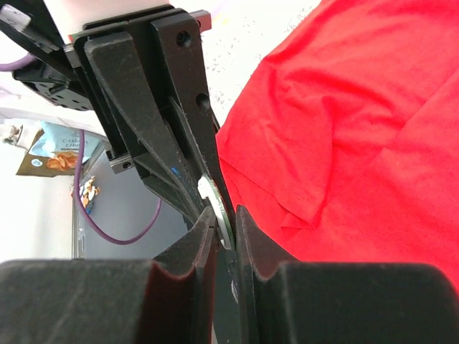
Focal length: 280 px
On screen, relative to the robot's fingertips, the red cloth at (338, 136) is higher.
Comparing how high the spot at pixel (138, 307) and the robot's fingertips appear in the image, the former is lower.
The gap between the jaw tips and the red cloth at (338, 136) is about 219 mm.
